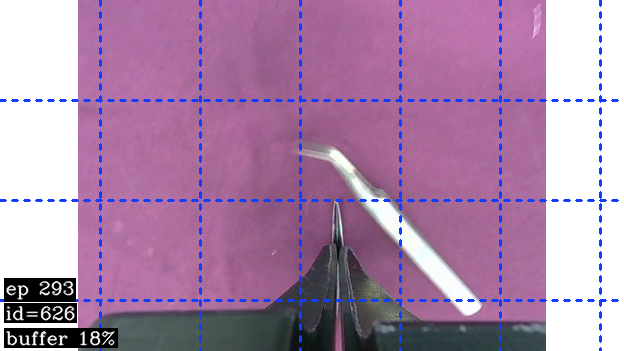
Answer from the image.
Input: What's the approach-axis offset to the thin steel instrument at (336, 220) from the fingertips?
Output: 10 millimeters.
